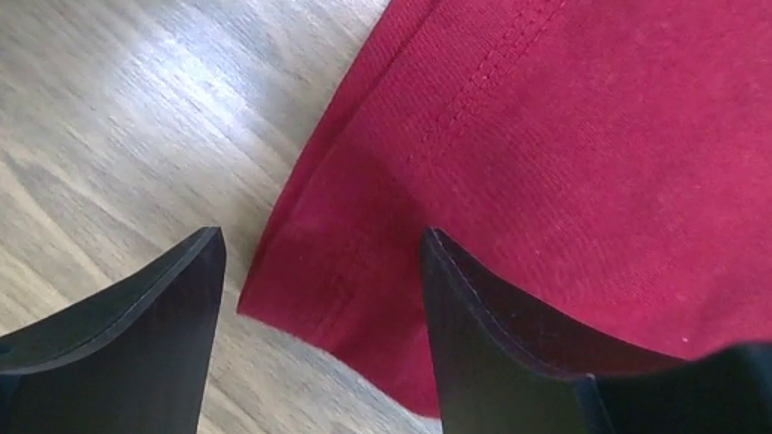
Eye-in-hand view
[INFO] claw tip to the cloth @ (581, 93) distance: 7.6cm
